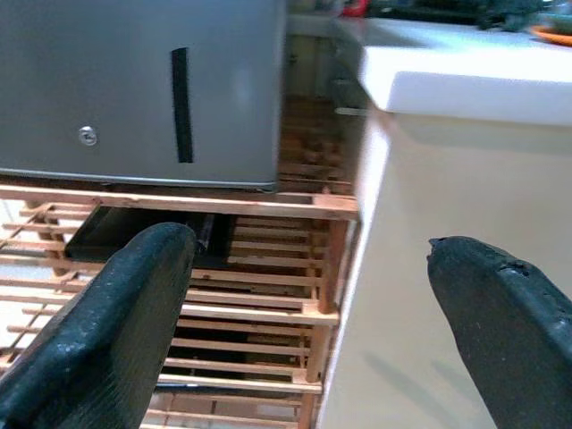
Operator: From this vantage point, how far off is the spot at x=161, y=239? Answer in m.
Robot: 0.081 m
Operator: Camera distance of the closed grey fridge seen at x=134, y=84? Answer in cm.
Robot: 35.6 cm
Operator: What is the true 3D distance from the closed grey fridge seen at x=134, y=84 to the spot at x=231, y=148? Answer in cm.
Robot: 11.3 cm
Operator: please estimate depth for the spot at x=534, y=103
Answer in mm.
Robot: 294 mm
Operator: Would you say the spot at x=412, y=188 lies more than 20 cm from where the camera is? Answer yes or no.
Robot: yes
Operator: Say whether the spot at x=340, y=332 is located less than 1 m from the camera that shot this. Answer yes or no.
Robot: yes
